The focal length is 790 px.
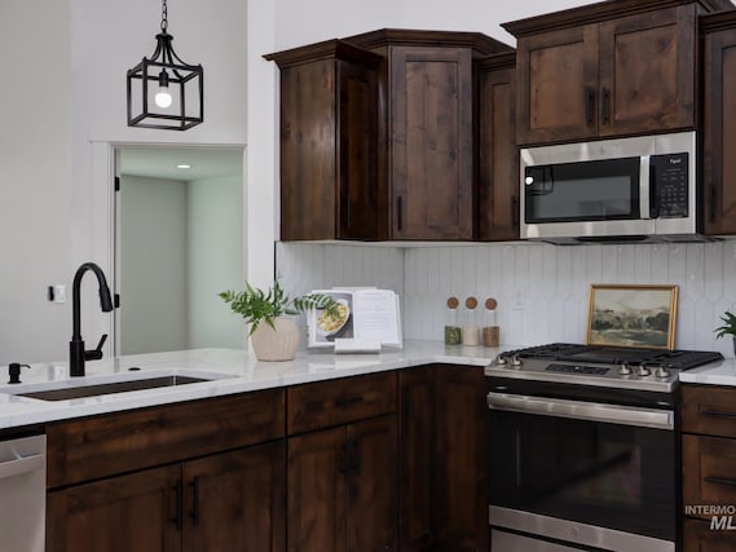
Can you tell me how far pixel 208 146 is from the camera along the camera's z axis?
4.96 m

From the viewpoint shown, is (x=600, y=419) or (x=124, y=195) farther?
(x=124, y=195)

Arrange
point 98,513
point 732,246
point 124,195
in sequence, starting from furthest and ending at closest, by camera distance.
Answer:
point 124,195, point 732,246, point 98,513

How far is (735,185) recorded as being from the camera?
2.92 metres

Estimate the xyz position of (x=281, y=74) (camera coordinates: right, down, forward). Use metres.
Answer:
(-0.40, -0.93, 3.64)

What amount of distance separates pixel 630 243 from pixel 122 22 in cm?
333

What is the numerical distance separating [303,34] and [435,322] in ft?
5.28

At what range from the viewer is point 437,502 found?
337 centimetres

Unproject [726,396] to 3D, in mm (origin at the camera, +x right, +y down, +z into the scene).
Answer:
(1223, 410, 2685)

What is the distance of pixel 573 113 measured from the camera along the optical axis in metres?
3.20

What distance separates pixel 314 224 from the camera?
11.5 feet

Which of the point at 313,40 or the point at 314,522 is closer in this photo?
the point at 314,522

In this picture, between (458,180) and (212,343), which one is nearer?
(458,180)

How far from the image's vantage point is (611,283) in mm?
3589

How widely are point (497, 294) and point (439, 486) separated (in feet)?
3.50

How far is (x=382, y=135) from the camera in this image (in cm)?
358

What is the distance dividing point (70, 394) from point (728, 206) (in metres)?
2.43

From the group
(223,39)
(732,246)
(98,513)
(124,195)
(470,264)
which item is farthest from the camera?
(124,195)

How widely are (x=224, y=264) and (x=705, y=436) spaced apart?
697 centimetres

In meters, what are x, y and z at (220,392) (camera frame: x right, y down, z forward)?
(-0.45, 0.35, 2.38)

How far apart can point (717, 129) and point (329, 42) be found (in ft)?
5.28

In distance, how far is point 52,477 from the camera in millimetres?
1945

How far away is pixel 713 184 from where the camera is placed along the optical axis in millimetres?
2962
